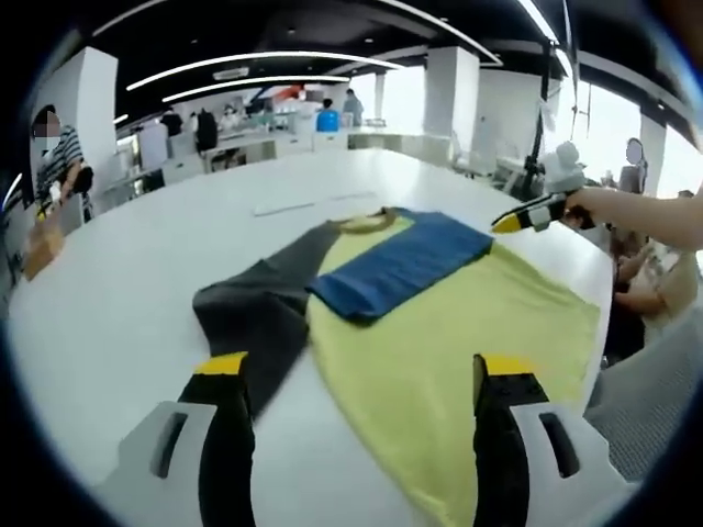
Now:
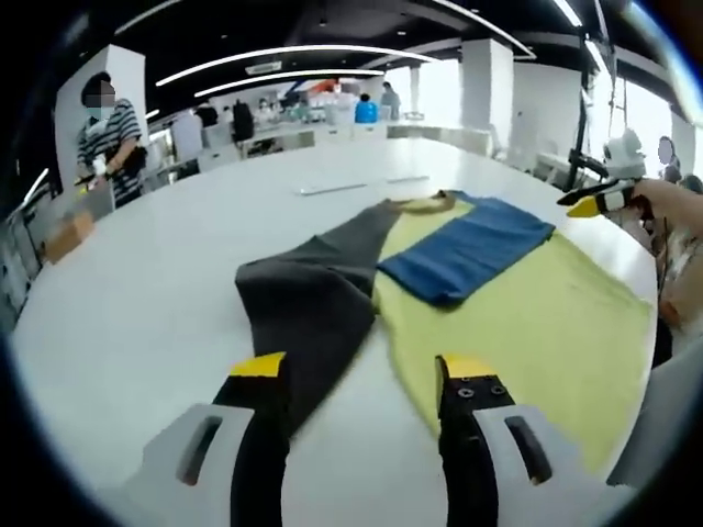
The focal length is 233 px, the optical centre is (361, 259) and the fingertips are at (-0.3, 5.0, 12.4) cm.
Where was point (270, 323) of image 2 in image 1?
[224, 341]
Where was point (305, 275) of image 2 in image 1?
[250, 298]
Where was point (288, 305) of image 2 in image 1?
[236, 326]
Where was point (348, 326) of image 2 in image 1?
[284, 344]
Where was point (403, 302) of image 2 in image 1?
[329, 320]
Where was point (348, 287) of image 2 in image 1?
[283, 308]
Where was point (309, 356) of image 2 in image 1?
[253, 369]
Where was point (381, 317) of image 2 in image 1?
[311, 335]
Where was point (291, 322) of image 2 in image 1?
[239, 340]
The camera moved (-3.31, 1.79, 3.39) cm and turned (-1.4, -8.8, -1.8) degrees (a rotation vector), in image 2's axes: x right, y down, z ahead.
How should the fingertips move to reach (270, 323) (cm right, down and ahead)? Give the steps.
Same point in image 1: (224, 341)
Lens distortion: too large to triangulate
Depth by eye ≈ 16.8 cm
Right of the camera ≈ -7.1 cm
Down from the camera ≈ 5.0 cm
From the fingertips = (right, down, depth) − fingertips = (-7.1, 5.0, 16.8) − (-0.3, 5.0, 12.4) = (-6.8, 0.0, 4.4) cm
Is that point where the fingertips would close? no
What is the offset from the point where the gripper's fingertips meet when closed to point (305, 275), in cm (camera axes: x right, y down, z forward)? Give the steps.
Same point in image 1: (250, 298)
Lens distortion: too large to triangulate
Depth by eye ≈ 18.2 cm
Right of the camera = (x − centre x) × depth ÷ focal length = (305 − 361) × 18.2 ÷ 233 = -4.4 cm
Down from the camera = (y − centre y) × depth ÷ focal length = (275 − 259) × 18.2 ÷ 233 = 1.2 cm
From the fingertips = (right, down, depth) − fingertips = (-4.4, 1.2, 18.2) − (-0.3, 5.0, 12.4) = (-4.1, -3.8, 5.8) cm
Is that point where the fingertips would close? no
